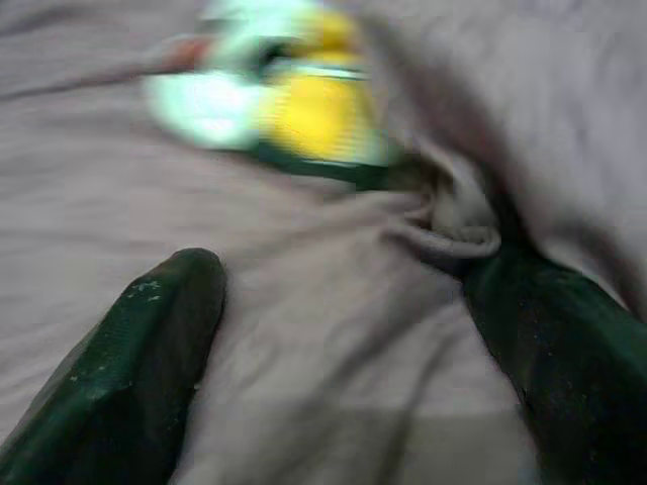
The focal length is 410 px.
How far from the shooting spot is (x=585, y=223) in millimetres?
73

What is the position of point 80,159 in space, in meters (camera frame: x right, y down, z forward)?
(-0.079, -0.027, 0.131)

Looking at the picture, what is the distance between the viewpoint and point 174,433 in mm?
71

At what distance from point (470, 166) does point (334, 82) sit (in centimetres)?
5.2

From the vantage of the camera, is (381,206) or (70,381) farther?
(381,206)

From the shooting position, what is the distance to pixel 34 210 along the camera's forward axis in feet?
0.388

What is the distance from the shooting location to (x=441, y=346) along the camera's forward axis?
90 millimetres

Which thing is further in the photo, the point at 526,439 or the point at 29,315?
the point at 29,315

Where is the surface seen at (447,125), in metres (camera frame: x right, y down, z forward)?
(0.024, -0.023, 0.081)

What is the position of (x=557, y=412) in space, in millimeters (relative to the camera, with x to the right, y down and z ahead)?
(38, 28, 67)

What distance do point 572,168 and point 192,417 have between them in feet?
0.275

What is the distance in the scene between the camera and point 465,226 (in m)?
0.088

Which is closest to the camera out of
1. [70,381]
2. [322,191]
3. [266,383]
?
[70,381]

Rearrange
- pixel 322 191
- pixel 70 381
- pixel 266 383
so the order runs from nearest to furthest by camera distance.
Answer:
1. pixel 70 381
2. pixel 266 383
3. pixel 322 191

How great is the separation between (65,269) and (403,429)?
0.306 feet

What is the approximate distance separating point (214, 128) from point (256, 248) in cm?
4.1

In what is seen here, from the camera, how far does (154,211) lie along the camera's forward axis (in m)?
0.118

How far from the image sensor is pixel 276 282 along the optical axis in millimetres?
100

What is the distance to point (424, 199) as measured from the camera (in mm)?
96

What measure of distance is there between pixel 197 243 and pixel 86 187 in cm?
4.3

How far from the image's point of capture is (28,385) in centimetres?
9.1

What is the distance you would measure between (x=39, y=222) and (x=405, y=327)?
4.11 inches
